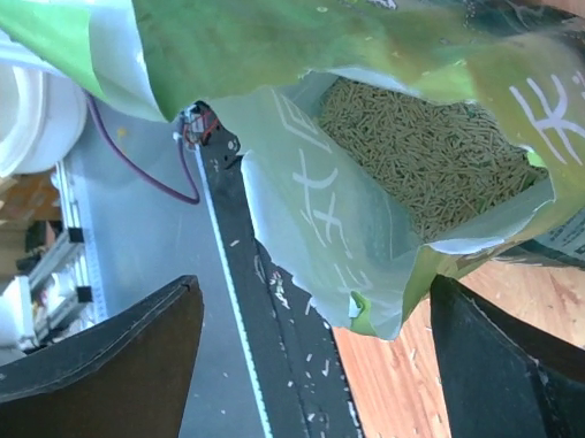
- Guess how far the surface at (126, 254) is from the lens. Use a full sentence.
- Seen from the camera, the surface at (126, 254) lies at a depth of 75.9 cm.
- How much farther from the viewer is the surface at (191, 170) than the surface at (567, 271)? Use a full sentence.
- How much farther the surface at (191, 170) is than the surface at (567, 271) from the camera: 32.5 cm.
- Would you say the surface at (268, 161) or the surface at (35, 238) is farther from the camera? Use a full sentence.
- Between the surface at (268, 161) and the surface at (35, 238), the more distant from the lens is the surface at (35, 238).
